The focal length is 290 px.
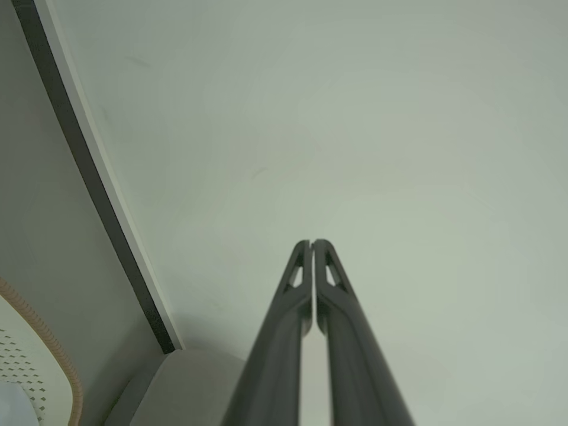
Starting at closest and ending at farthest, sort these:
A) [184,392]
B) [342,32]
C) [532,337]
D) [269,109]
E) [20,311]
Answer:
[20,311] → [342,32] → [269,109] → [184,392] → [532,337]

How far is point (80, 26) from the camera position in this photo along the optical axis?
0.51 meters

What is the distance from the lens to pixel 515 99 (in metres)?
0.47

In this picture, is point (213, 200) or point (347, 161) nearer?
point (347, 161)

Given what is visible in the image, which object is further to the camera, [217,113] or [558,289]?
[558,289]

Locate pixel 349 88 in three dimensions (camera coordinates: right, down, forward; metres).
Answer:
(0.114, -0.216, 0.498)

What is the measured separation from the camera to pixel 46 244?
545 millimetres

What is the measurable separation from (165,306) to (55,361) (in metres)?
0.41

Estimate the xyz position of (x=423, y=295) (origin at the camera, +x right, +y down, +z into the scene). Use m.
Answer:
(0.348, 0.206, 0.682)

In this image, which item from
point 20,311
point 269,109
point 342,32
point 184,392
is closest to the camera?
point 20,311

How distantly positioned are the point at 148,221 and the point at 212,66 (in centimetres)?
36.8

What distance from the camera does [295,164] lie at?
22.47 inches

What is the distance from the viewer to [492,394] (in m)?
0.82

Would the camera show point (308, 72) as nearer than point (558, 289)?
Yes

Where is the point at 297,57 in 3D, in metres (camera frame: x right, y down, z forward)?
(0.023, -0.260, 0.487)

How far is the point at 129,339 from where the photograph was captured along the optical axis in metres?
0.75

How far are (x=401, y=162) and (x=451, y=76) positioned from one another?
0.16m

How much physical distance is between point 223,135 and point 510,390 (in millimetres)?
1123

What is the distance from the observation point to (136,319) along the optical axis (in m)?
0.78

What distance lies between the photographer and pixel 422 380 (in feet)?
2.71

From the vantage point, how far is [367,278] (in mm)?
678

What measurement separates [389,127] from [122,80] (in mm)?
490

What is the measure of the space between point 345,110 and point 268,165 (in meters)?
0.18
